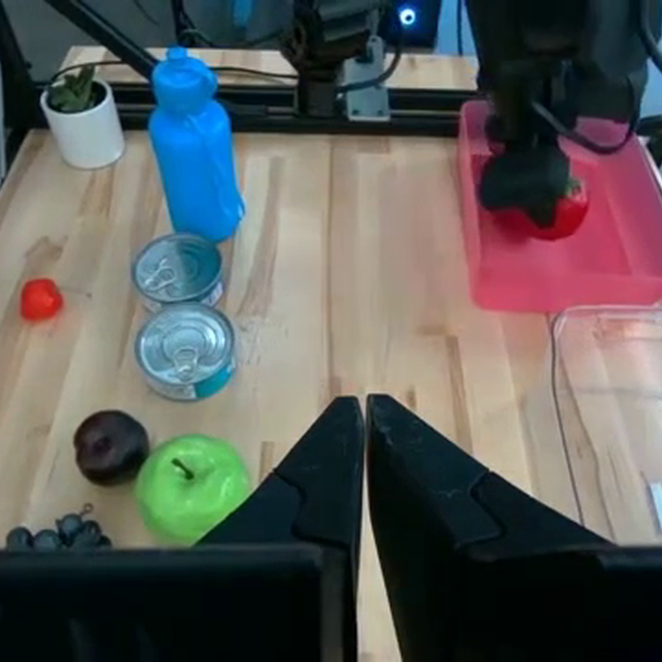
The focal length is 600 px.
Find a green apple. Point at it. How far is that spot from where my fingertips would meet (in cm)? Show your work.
Where the fingertips would meet: pixel (374, 428), depth ≈ 10.9 cm
Green apple: pixel (195, 479), depth ≈ 40.8 cm
Ahead = object depth - fingertip depth = 40.8 - 10.9 = 29.9 cm
Right of the fingertips ≈ -9.3 cm
Down from the fingertips ≈ 8.6 cm
Straight-line distance = √(ahead² + right² + down²) = √(29.9² + (-9.3)² + 8.6²) = 32.5 cm
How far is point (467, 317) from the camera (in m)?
0.58
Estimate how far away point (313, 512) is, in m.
0.07
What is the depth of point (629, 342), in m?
0.56
